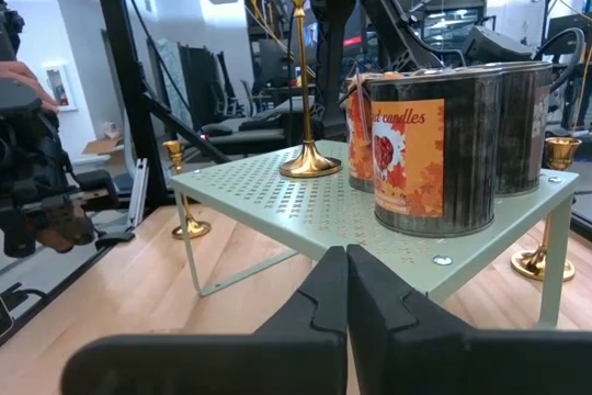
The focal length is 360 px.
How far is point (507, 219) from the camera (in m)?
0.20
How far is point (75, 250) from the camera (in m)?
0.60
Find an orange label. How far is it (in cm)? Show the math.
Pixel: (408, 121)
Edge pixels: (407, 102), (407, 214)
Apparent size = 214 − 102 = 112 px
Real size ≈ 5.7 cm
Depth = focal length × real size / apparent size = 360 × 5.7 / 112 = 18.3 cm
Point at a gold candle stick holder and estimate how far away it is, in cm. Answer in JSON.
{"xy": [530, 259], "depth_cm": 44.2}
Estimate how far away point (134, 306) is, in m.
0.43
